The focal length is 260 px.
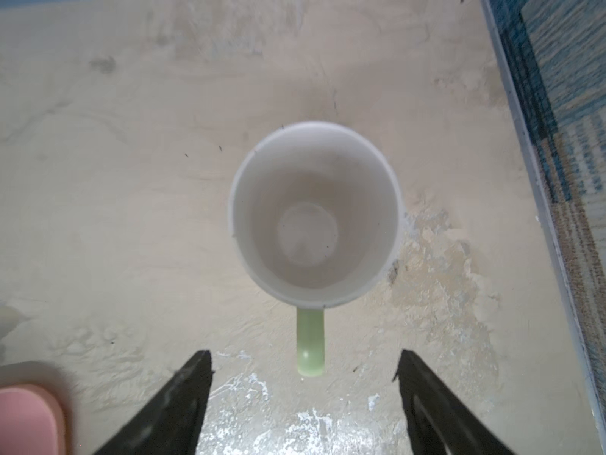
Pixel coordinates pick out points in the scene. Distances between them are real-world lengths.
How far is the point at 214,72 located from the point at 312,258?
0.184m

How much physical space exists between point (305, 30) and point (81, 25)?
0.687 feet

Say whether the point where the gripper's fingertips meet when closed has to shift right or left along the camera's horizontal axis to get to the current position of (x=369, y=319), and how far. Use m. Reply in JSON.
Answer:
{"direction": "right", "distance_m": 0.056}

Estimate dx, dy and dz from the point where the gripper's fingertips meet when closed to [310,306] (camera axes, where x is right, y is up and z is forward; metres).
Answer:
(0.004, 0.016, 0.019)

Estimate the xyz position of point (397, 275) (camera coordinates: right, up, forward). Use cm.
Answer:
(8.1, -3.9, 21.9)

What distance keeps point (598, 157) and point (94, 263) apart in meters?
0.447

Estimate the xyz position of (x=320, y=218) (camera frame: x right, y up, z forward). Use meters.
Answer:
(0.016, 0.007, 0.223)

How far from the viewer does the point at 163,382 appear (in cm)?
20.4

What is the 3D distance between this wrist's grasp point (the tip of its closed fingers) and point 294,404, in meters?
0.137

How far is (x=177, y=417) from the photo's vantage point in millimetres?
72

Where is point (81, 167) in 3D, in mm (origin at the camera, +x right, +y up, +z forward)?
(-192, 49, 223)

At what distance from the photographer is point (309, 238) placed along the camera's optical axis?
0.220 metres

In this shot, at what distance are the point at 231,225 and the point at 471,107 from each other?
0.251 meters

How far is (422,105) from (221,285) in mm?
237

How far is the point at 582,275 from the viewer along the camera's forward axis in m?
0.253

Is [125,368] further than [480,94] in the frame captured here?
No

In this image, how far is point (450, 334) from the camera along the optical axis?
214 millimetres

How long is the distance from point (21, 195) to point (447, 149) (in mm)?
374

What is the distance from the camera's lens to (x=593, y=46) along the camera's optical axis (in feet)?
0.711

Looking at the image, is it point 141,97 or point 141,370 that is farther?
point 141,97

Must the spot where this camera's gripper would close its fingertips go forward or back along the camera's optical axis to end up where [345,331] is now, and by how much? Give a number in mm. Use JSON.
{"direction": "forward", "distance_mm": 118}

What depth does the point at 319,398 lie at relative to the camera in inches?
8.11

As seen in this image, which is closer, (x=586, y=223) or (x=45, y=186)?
(x=45, y=186)

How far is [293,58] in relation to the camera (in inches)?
9.46

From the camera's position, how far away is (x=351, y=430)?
20.4 centimetres
